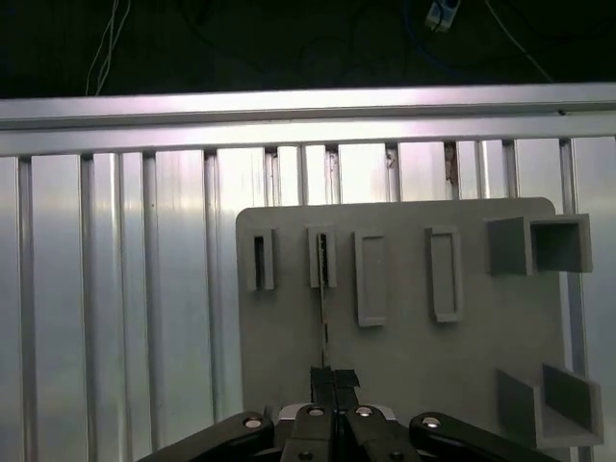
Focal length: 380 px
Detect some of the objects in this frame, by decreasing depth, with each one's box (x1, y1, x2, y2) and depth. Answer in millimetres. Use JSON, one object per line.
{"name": "gray plastic board", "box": [237, 198, 564, 433], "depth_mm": 240}
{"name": "gray rectangular slot holder", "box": [425, 226, 463, 322], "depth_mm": 234}
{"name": "gray rectangular slot holder", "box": [354, 230, 388, 327], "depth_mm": 233}
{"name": "gray rectangular slot holder", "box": [497, 364, 603, 449], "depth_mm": 225}
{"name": "gray rectangular slot holder", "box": [244, 229, 274, 292], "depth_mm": 222}
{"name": "gray rectangular slot holder", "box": [307, 225, 337, 289], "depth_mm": 220}
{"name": "gray rectangular slot holder", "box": [487, 215, 592, 275], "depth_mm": 208}

